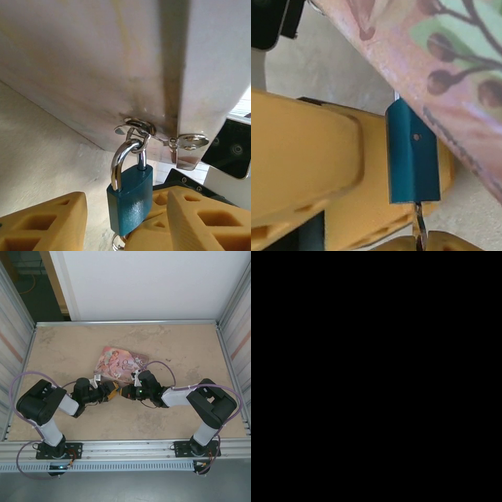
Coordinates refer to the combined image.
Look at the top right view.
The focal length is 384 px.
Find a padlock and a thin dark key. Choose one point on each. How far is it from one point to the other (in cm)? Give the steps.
Padlock: pixel (414, 152), depth ≈ 8.7 cm
Thin dark key: pixel (420, 232), depth ≈ 9.0 cm
Gap in the image plane ≈ 1.9 cm
Depth gap = 9.0 − 8.7 = 0.3 cm
Total distance = √(gap in the image plane² + depth gap²) = √(1.9² + 0.3²) = 1.9 cm
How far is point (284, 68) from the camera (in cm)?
35.7
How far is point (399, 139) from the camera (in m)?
0.090
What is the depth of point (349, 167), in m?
0.083
